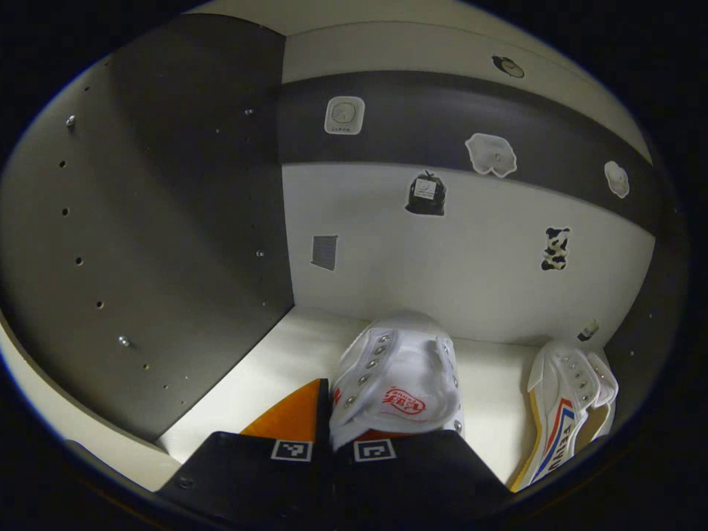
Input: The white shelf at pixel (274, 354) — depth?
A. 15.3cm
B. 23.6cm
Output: B
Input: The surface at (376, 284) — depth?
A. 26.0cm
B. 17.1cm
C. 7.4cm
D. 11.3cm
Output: A
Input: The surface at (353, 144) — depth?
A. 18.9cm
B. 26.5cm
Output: A
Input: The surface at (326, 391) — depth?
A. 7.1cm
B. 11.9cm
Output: B
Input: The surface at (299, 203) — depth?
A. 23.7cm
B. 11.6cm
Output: A
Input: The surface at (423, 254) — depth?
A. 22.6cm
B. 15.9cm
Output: A
